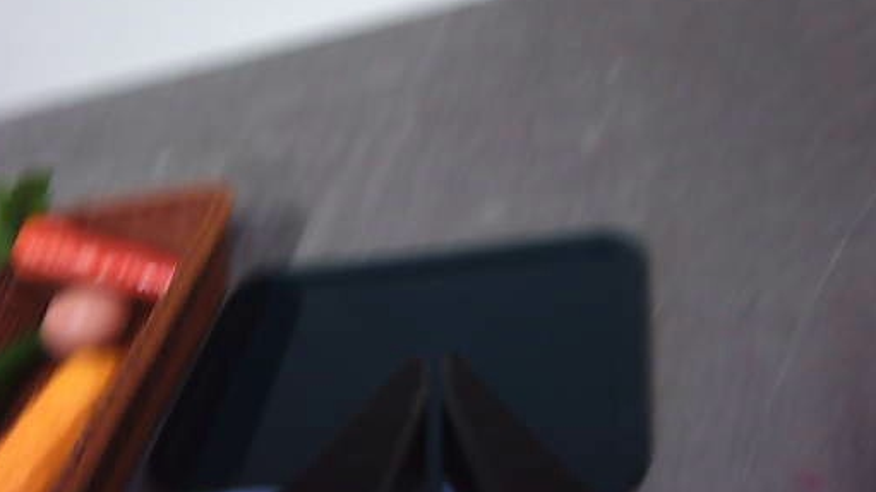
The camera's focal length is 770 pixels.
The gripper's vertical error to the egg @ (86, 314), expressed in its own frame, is 17.4 centimeters down.
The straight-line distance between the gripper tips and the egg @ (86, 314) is 42.1 centimeters.
